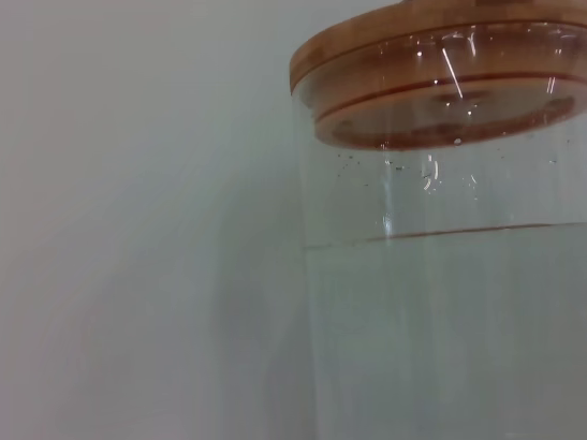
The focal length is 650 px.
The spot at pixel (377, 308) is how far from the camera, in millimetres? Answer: Somewhere near 263mm.
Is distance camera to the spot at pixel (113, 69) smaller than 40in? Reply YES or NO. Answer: YES.
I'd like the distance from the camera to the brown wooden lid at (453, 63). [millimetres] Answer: 254mm.
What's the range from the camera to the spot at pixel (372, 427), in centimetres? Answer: Approximately 26.0cm.
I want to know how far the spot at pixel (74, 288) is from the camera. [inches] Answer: That's 14.6in.
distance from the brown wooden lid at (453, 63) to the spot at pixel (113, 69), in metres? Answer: Somewhere around 0.220m.
